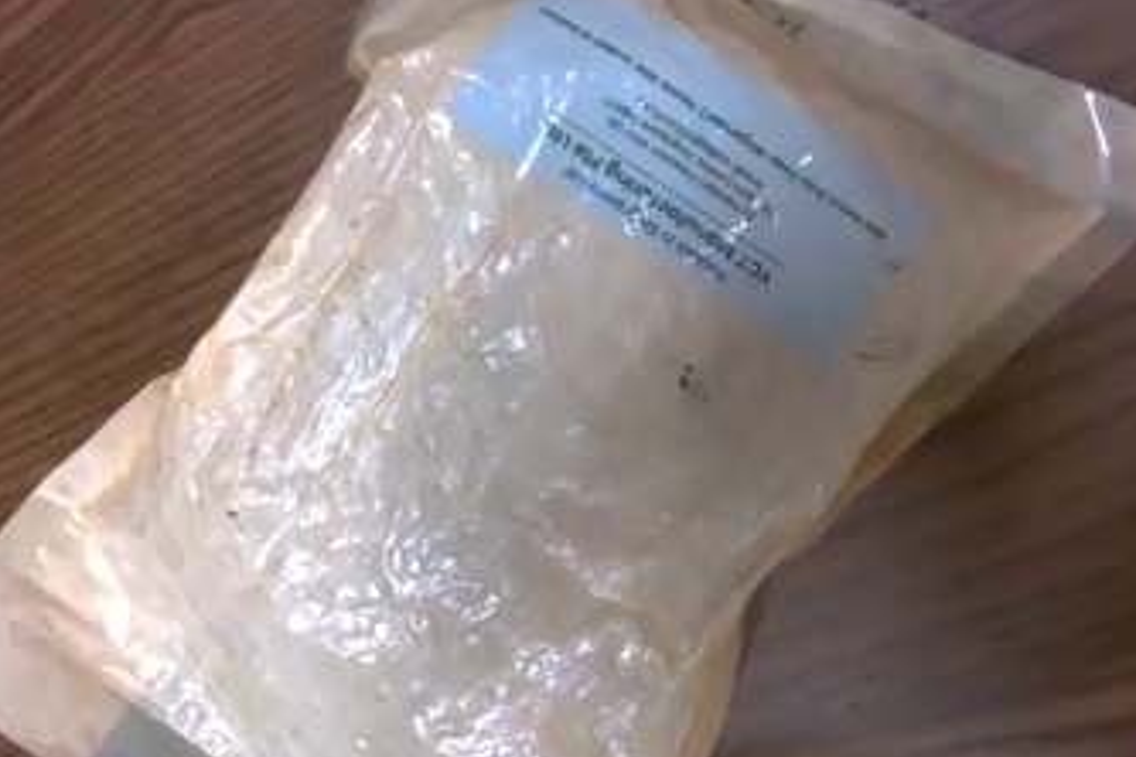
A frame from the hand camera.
Ignore everything else; how wide is the white label?
3.1 centimetres.

What is the real-world size of the white label at its longest?
7.6 centimetres.

Please tell me the depth of the white label as seen from the camera.
18.4 centimetres.

